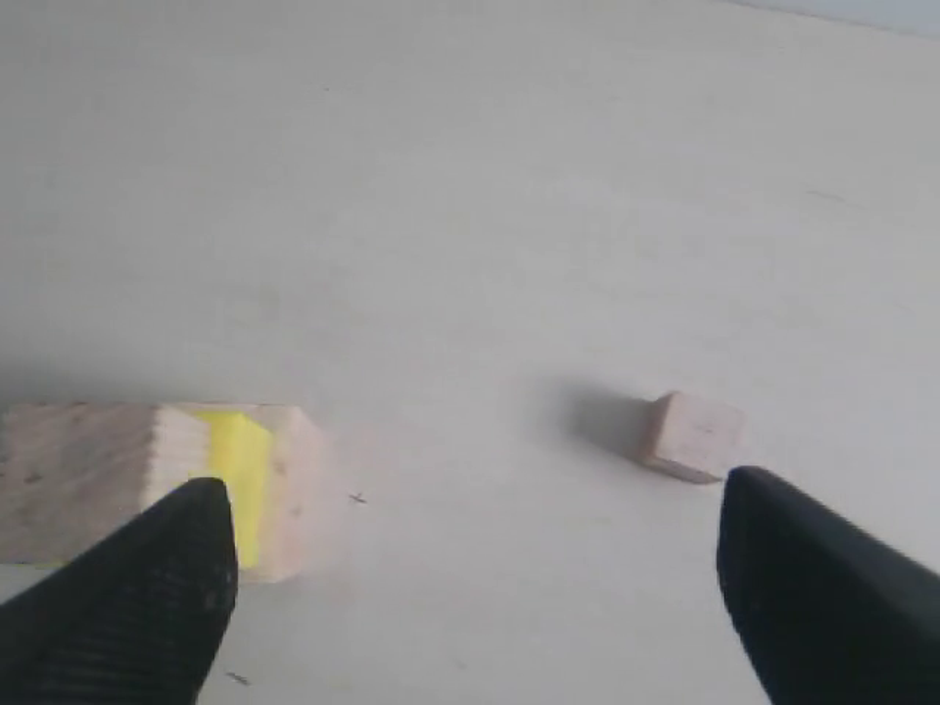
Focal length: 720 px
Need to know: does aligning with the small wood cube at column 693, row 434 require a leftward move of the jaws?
no

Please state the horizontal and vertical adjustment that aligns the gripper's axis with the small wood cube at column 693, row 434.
right by 121 mm; down by 116 mm

